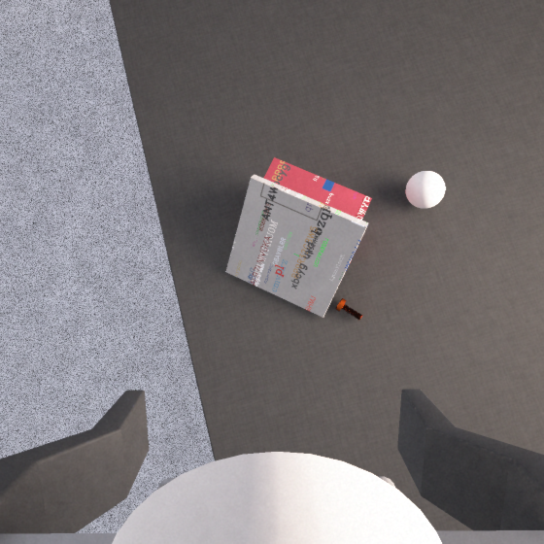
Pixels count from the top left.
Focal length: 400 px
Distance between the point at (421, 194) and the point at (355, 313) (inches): 6.0
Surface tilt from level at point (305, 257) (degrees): 44
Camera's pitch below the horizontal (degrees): 78
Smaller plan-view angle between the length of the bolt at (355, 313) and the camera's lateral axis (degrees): 34
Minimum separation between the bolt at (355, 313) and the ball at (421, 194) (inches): 5.4
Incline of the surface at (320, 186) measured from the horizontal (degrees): 0
